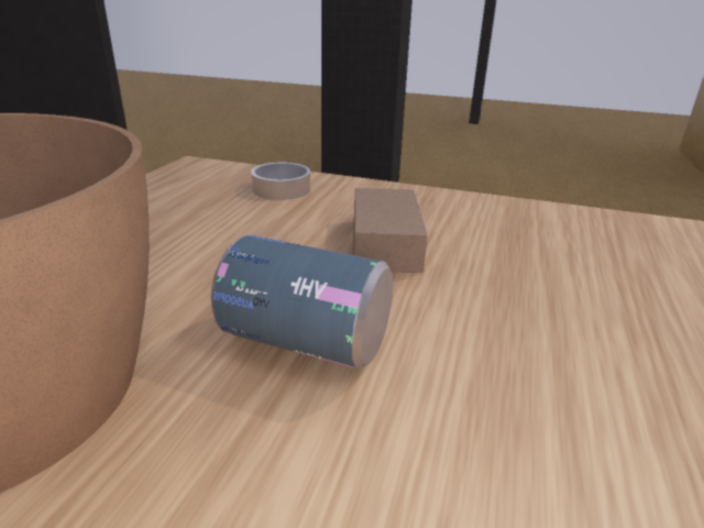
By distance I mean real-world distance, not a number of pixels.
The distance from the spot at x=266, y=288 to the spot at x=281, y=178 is 38.5cm.
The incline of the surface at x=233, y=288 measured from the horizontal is 61°.
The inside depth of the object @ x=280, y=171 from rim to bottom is 2.2cm.
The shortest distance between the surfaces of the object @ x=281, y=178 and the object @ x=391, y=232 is 9.7cm.
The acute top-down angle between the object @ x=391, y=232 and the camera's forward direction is 1°.
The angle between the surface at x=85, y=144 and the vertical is 2°.
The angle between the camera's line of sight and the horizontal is 28°.
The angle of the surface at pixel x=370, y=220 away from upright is 90°.
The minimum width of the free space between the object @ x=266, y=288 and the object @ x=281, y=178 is 23.4cm.
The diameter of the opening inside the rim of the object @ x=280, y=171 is 6.7cm.
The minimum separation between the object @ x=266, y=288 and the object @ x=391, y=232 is 7.7cm.
